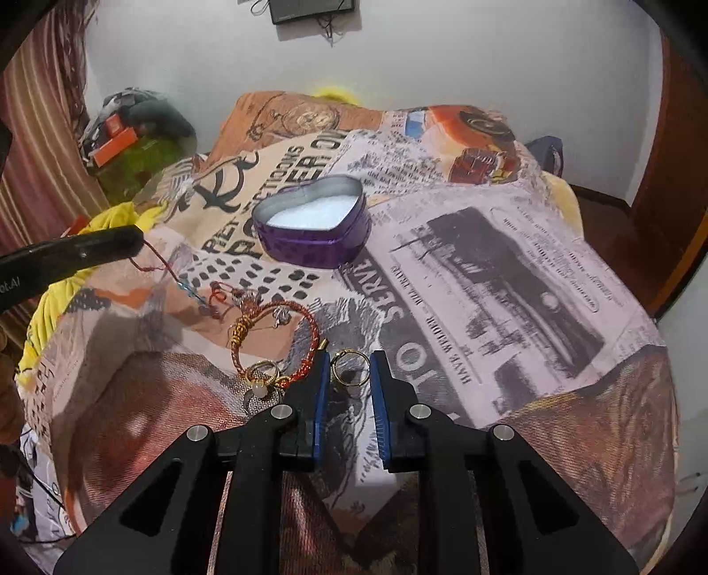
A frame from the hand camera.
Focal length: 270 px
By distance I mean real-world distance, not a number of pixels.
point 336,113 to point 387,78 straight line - 32.8 inches.
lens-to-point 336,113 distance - 20.9 inches.
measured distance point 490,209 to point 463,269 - 3.7 inches.
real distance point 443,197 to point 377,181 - 3.1 inches.
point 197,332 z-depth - 6.4 inches.
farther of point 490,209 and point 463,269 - Point 490,209.
